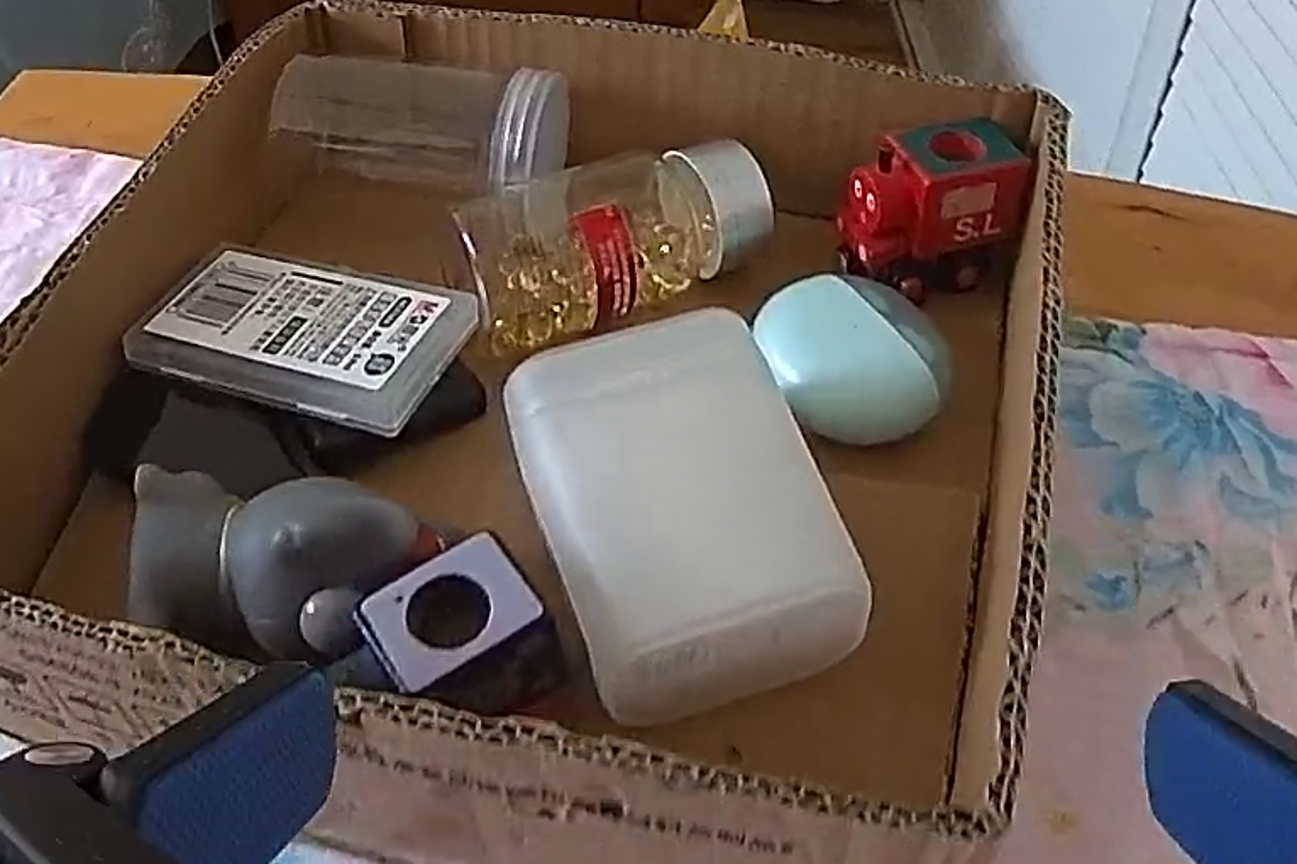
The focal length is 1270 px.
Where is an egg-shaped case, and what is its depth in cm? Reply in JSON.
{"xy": [852, 358], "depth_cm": 33.7}
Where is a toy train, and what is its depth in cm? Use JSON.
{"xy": [937, 209], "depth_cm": 36.3}
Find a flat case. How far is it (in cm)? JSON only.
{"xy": [302, 315], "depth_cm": 33.2}
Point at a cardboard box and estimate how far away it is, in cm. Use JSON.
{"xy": [620, 824], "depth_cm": 22.1}
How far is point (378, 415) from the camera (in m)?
0.313
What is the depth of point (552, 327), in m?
0.352
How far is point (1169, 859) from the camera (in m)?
0.279
